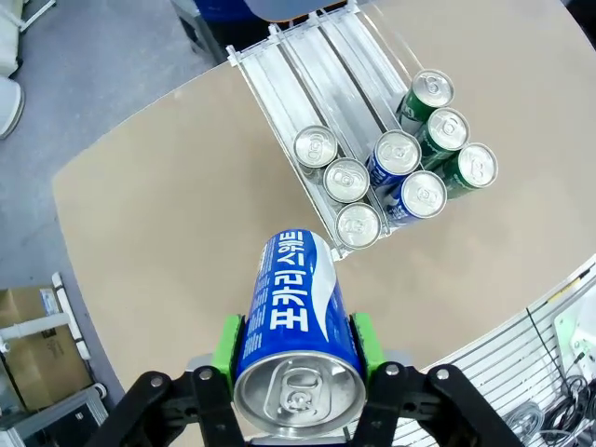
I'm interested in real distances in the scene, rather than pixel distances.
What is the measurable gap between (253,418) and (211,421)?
36 mm

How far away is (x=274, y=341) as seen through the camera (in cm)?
11.1

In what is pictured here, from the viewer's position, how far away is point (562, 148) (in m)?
0.461

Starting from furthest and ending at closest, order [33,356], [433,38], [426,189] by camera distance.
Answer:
[33,356], [433,38], [426,189]

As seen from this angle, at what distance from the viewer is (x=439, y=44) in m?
0.489

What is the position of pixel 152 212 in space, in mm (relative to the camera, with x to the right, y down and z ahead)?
(-245, -21, 521)

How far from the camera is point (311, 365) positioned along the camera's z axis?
4.24 inches

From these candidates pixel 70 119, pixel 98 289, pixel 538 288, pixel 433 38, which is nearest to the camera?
pixel 538 288

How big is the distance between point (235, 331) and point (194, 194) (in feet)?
1.387

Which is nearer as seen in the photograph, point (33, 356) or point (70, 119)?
point (33, 356)

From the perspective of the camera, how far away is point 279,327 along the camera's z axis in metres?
0.117

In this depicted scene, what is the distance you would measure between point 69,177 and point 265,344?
62.8 cm

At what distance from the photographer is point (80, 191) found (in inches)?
21.15

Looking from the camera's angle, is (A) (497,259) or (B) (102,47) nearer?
(A) (497,259)

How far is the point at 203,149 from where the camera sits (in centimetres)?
51.7

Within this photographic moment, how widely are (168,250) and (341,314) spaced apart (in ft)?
1.453

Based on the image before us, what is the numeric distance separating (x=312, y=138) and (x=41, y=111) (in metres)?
2.061

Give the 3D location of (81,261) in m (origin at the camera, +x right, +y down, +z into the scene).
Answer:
(-0.407, 0.066, 0.531)

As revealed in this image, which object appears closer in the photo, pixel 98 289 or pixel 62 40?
pixel 98 289

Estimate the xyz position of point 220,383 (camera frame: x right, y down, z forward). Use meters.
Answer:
(-0.025, 0.050, 0.096)

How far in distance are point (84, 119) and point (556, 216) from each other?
2004 millimetres

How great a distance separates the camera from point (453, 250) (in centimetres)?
47.6

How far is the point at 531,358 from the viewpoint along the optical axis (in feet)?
1.886
